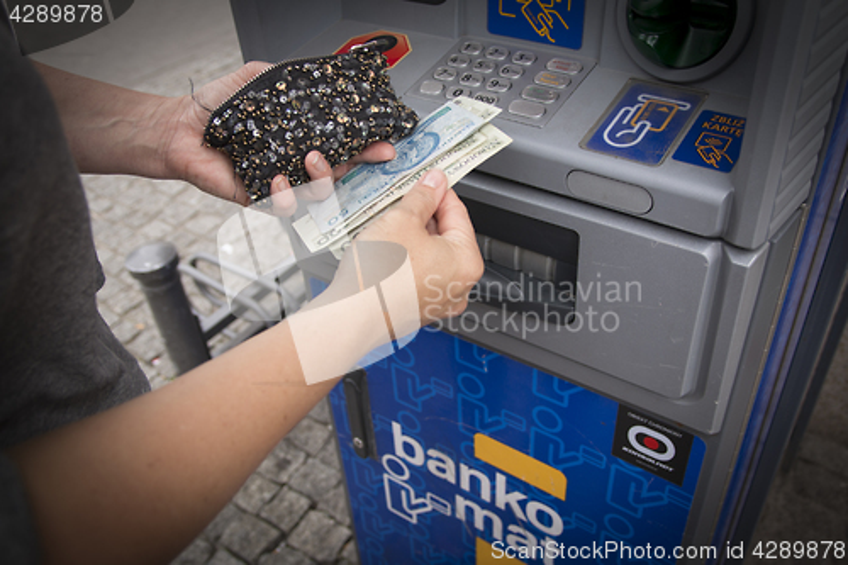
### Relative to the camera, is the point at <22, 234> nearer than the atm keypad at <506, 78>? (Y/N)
Y.

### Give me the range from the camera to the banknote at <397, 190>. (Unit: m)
0.58 m.

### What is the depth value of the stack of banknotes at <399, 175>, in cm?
It's 58 cm away.

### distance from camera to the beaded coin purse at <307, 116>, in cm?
Approximately 56 cm.

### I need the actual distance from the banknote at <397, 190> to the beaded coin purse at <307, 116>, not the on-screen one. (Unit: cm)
About 7 cm.

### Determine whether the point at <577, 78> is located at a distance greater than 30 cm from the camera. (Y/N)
Y.

